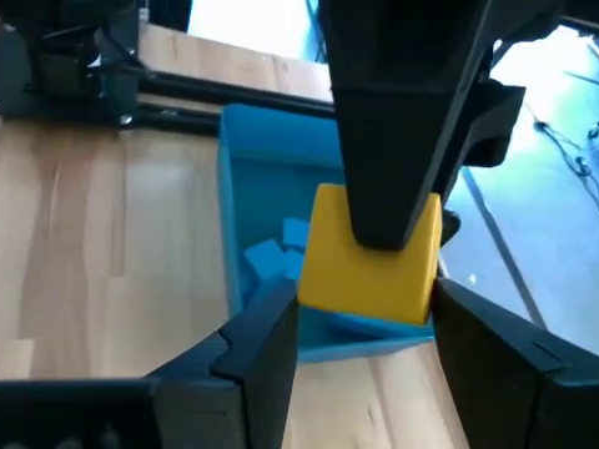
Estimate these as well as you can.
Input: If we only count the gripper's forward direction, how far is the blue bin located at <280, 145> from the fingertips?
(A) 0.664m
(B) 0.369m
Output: (B) 0.369m
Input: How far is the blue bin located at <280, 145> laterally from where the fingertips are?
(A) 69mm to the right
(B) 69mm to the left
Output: (B) 69mm to the left
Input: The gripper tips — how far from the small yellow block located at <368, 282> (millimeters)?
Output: 14mm
